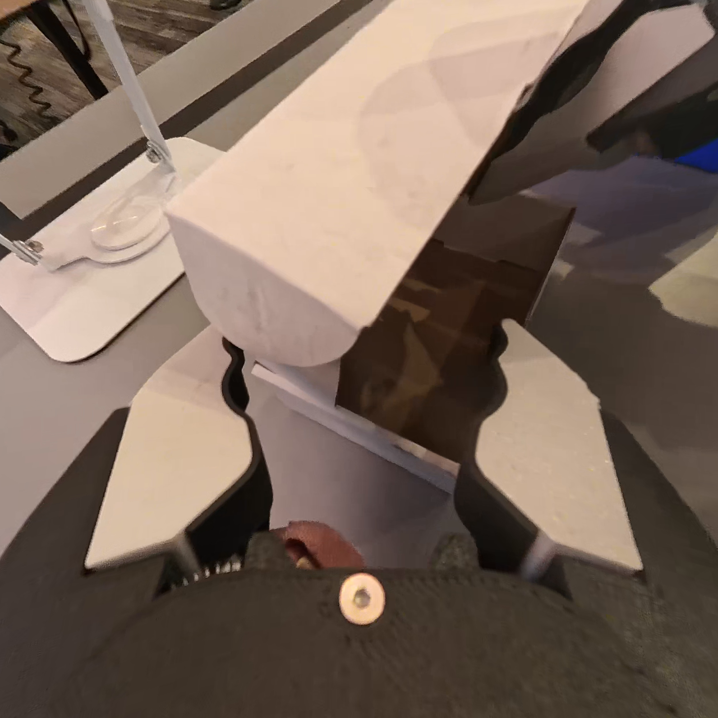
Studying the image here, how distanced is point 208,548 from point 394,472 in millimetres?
138

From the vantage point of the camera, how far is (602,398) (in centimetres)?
19.1

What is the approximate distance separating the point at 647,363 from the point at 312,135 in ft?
0.69

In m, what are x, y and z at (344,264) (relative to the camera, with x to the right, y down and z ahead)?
(-0.003, -0.019, 0.071)

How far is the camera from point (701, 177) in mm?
243

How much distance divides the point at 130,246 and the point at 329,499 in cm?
26.2

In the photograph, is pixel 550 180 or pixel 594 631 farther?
pixel 550 180

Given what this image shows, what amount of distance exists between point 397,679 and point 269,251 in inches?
2.69

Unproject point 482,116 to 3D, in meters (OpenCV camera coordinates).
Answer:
(0.030, -0.060, 0.087)

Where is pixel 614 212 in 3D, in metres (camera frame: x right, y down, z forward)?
(0.175, -0.102, 0.243)

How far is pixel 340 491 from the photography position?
0.635ft

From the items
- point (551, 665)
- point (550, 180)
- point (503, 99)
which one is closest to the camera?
point (551, 665)

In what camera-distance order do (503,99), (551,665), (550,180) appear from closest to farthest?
(551,665), (503,99), (550,180)

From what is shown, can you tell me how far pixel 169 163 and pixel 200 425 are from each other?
0.35m

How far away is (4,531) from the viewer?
214 millimetres

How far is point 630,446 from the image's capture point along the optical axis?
0.07 m

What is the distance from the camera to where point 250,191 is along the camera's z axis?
0.07m

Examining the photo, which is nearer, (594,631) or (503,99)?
(594,631)

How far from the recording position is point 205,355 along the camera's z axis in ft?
0.34

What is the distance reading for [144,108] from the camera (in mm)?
285

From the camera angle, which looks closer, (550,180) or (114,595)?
(114,595)

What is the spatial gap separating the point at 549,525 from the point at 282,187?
0.269ft

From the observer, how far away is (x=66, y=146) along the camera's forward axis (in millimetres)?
410
